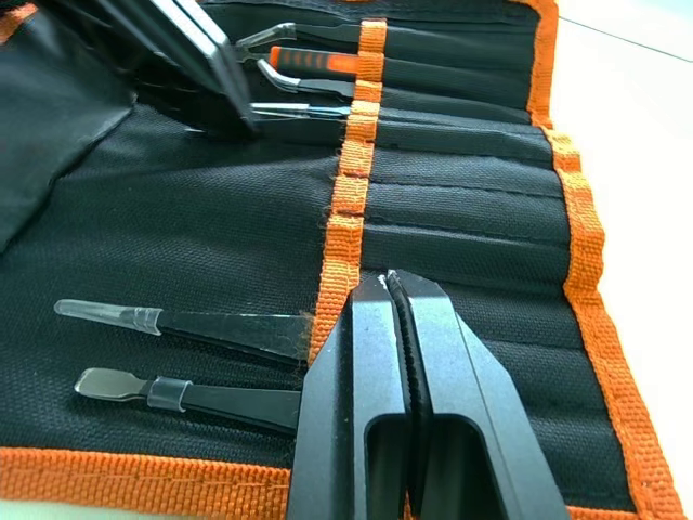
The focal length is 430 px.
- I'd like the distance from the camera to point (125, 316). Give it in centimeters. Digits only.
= 10.4
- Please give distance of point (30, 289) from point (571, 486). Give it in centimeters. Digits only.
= 13.5
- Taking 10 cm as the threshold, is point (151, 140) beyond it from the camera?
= yes
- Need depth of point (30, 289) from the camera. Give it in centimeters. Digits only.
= 10.9
